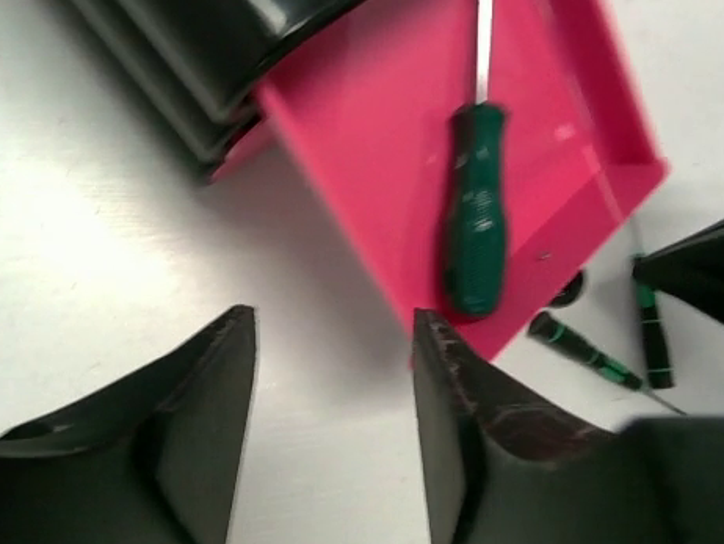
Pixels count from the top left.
What's the camera's distance to the surface at x=174, y=435 in centimetres? Leave out the unit.
Answer: 8.7
Say the depth of the pink drawer seen at x=367, y=135. Give it in centimetres. Leave out the unit.
Answer: 26.7
Range to the surface at x=41, y=235 in centimetres? Leave out the unit.
Answer: 33.0
Now find how far the surface at x=420, y=198 is from the pink drawer seen at x=367, y=135. Give it in centimetres. Leave out the unit.
Answer: 3.9
Check whether the surface at x=698, y=14 lies at a greater depth than the surface at x=176, y=276.
Answer: Yes
Find the depth of the surface at x=420, y=198. Give it in centimetres. Leave out the unit.
Answer: 28.4
Give me the range from the camera to the surface at x=610, y=425. Give it in centimetres. Leave out the unit.
Answer: 43.9
